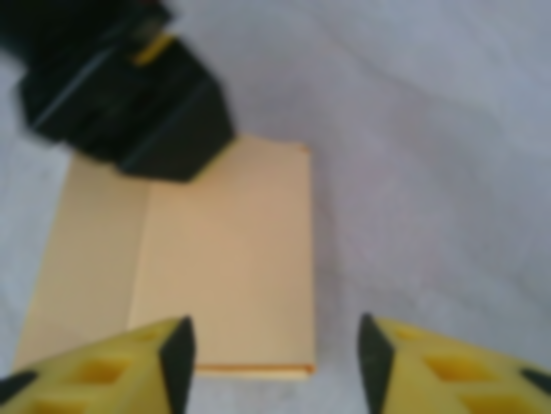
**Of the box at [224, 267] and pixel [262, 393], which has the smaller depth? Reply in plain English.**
Of the box at [224, 267] and pixel [262, 393], nearest the camera position is the box at [224, 267].

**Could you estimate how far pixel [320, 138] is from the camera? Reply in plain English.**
Along the camera's viewing axis, pixel [320, 138] is 296 mm out.

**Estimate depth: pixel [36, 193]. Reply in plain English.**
Pixel [36, 193] lies at roughly 278 mm from the camera.

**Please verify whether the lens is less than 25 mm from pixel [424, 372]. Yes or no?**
no

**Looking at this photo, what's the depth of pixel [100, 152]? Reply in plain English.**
The camera's distance to pixel [100, 152] comes out to 137 mm.

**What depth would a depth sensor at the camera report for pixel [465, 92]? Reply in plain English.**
Pixel [465, 92] is at a depth of 312 mm.

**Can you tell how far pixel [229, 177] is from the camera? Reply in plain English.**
In this image, the depth of pixel [229, 177] is roughly 199 mm.

